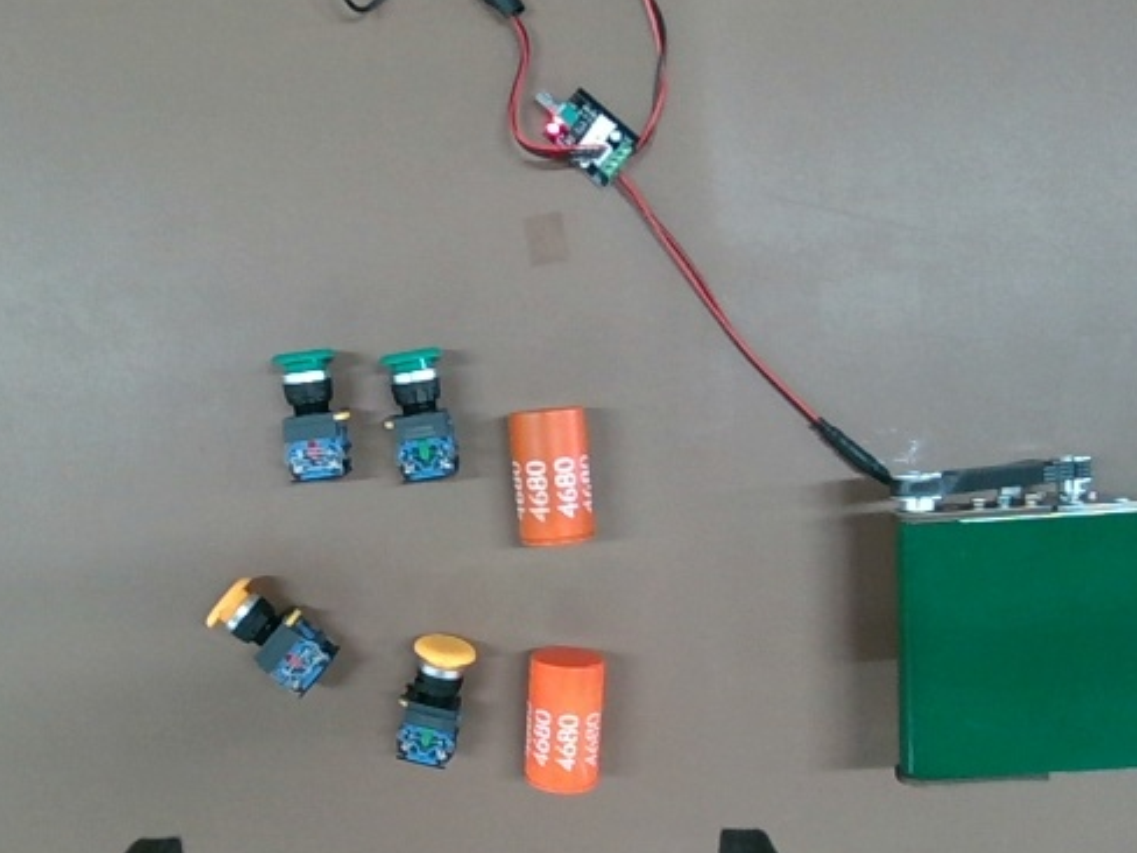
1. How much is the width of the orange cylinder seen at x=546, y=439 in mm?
45 mm.
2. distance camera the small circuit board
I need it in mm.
530 mm.
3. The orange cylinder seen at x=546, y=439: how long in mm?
79 mm.
